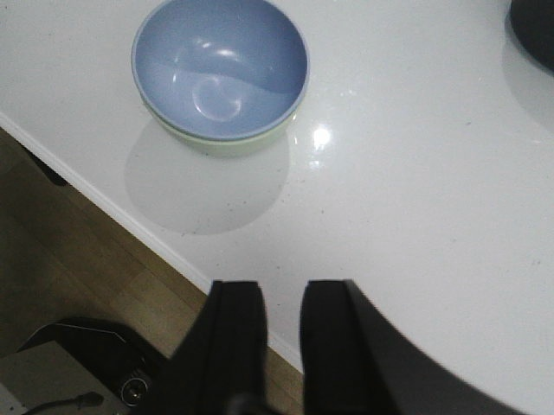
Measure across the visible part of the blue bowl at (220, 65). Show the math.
True span ≈ 13.1 cm
Edge pixels: (133, 70), (308, 70)
Span in the image = 308 − 133 = 175 px
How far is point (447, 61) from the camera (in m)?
0.430
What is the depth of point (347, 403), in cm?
7.6
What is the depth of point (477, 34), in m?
0.448
